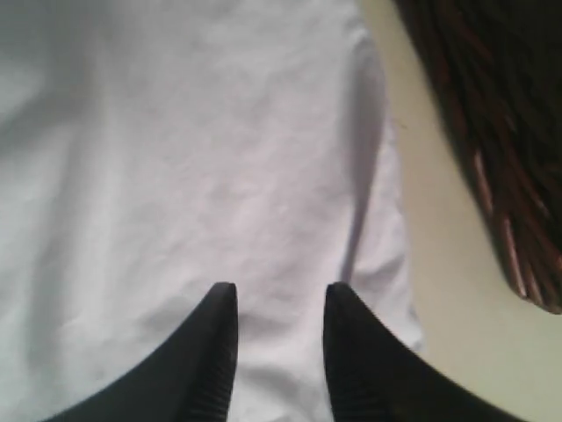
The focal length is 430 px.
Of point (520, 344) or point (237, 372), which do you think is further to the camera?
point (520, 344)

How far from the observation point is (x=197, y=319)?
0.094 meters

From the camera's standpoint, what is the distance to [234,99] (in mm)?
182

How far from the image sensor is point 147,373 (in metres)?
0.074

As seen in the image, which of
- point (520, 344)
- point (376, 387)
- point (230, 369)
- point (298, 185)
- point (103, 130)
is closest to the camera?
point (376, 387)

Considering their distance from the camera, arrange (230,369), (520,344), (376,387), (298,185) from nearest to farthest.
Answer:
(376,387) → (230,369) → (298,185) → (520,344)

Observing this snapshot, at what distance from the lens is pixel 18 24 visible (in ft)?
0.506

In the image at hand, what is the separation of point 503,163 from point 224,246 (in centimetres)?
13.3

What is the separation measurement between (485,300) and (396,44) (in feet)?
0.459

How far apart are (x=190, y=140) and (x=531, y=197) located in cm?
15.5

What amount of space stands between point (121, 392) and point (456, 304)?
0.197 meters

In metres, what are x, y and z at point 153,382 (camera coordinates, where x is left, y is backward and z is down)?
(0.020, -0.071, 0.031)

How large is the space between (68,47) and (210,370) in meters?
0.134

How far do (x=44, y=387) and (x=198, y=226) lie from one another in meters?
0.080

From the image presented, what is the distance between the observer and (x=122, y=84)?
167mm

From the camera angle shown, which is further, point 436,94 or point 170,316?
point 436,94

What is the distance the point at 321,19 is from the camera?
0.195 m

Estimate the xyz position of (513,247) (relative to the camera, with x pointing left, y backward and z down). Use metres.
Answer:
(-0.119, -0.222, 0.027)

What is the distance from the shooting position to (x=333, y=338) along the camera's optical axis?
0.104 meters

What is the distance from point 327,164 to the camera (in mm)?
198

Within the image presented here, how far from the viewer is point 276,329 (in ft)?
0.626

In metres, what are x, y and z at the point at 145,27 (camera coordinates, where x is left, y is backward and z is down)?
(0.052, -0.169, -0.064)
